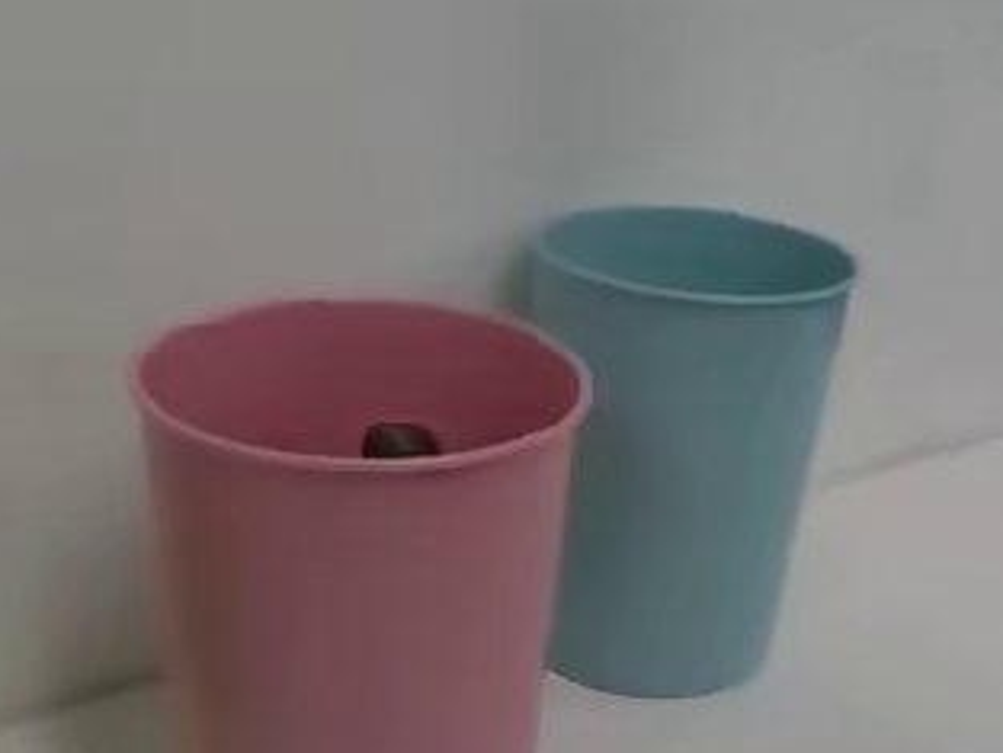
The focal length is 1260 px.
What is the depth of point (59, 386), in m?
0.56
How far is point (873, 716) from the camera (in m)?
0.66
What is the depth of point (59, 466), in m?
0.57
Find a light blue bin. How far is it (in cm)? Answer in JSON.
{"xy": [709, 370], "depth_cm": 57.8}
